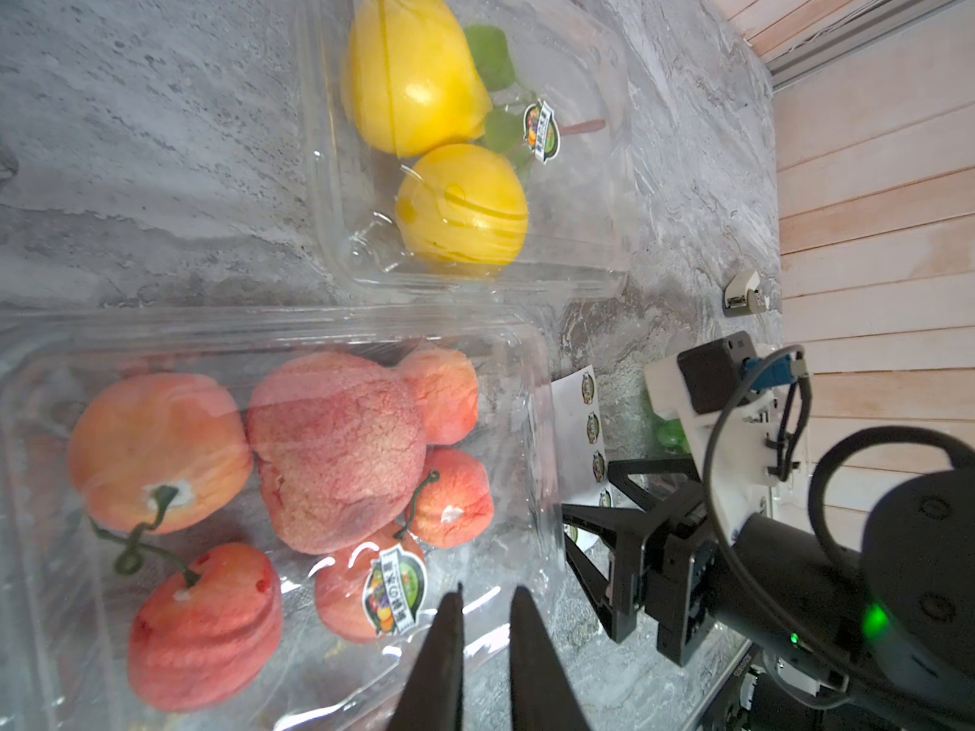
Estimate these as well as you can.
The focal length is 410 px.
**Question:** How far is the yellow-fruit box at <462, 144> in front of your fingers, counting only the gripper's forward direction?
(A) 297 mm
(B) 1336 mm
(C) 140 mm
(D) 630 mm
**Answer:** C

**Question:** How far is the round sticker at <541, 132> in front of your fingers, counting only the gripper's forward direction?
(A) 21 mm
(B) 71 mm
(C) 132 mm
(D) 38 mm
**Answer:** C

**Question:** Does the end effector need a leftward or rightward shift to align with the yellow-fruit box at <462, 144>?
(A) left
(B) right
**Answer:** A

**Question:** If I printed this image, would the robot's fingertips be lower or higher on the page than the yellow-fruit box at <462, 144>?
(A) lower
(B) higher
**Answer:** A

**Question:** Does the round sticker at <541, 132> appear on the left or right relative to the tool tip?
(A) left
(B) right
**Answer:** B

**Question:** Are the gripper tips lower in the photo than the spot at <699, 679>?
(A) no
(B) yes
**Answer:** A

